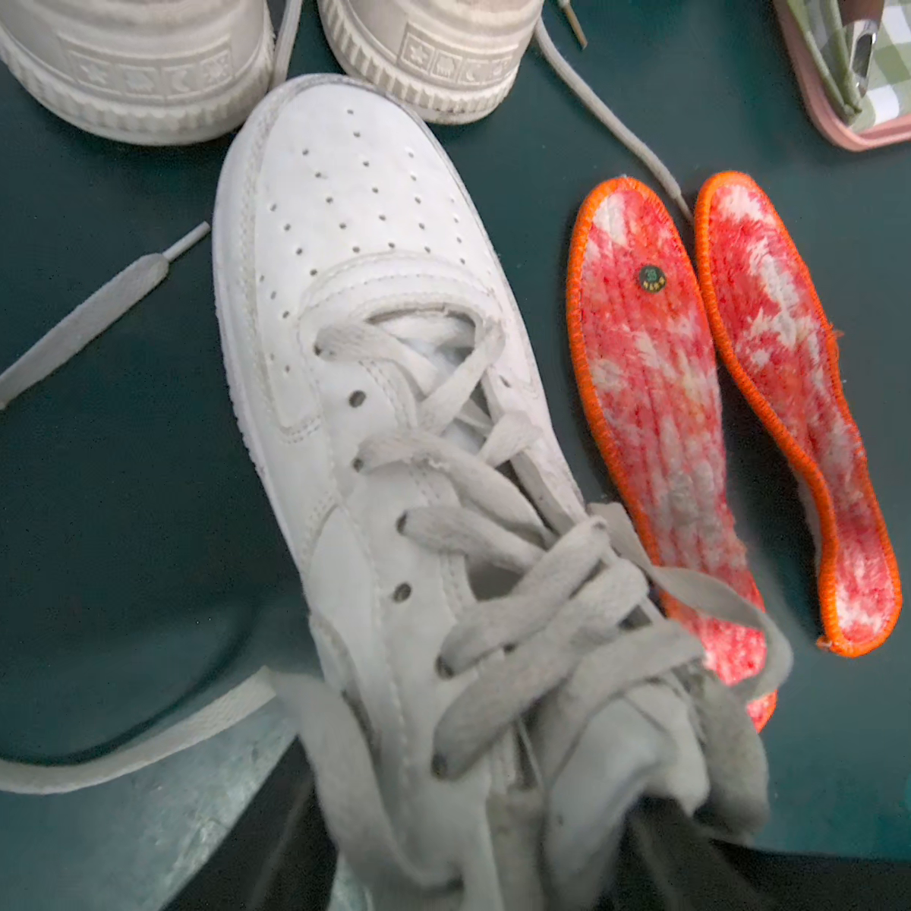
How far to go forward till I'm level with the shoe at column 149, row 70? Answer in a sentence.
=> The approach depth from the fingertips to the shoe at column 149, row 70 is about 99 mm.
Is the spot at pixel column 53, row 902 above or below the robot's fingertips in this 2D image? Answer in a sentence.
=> The spot at pixel column 53, row 902 appears below the robot's fingertips in the 2D image.
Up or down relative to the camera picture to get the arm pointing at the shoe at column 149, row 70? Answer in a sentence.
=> To point right at the shoe at column 149, row 70, the image-frame shift for the gripper is up.
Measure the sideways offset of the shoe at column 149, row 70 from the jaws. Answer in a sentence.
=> The side-to-side move that centers the gripper on the shoe at column 149, row 70 is 83 mm to the left.
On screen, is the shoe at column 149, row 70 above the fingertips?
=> Yes.
